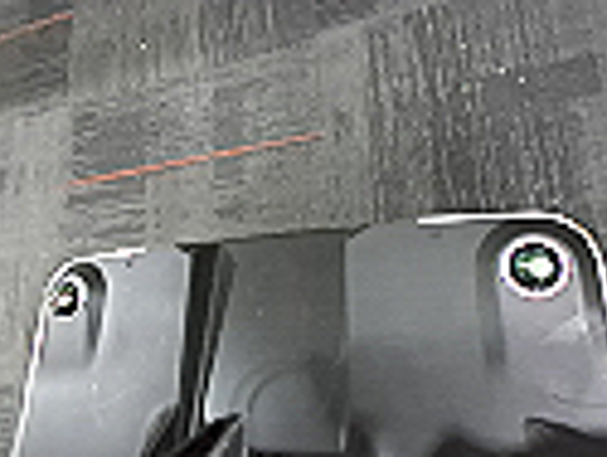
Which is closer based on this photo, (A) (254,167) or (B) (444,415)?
(B) (444,415)

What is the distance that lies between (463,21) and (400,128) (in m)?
0.21

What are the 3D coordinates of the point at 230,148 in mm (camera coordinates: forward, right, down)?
(834, -141, -156)

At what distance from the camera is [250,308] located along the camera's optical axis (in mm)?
504

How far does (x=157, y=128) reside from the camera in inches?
35.67

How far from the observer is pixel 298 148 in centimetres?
78.1

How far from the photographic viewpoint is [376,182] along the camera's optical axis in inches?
28.32

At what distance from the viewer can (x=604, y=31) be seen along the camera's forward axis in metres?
0.63

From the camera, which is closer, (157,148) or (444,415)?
(444,415)

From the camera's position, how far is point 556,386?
0.34m

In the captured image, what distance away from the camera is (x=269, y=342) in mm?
480

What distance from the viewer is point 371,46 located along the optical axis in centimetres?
76.1

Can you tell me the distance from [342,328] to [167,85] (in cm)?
70.6

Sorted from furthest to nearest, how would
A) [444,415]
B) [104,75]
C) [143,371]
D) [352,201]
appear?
[104,75]
[352,201]
[143,371]
[444,415]

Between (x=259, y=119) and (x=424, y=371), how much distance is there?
23.20 inches

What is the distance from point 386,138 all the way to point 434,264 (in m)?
0.37

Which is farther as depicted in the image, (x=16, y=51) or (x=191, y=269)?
(x=16, y=51)

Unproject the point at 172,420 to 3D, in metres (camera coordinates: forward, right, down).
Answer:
(0.467, -0.143, 0.210)

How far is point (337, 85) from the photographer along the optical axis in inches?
30.43

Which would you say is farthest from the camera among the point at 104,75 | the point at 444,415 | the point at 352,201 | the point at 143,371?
the point at 104,75

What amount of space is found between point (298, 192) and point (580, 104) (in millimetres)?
466

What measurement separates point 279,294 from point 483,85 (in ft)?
1.58

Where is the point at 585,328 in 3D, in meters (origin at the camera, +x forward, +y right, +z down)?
(0.340, 0.233, 0.082)
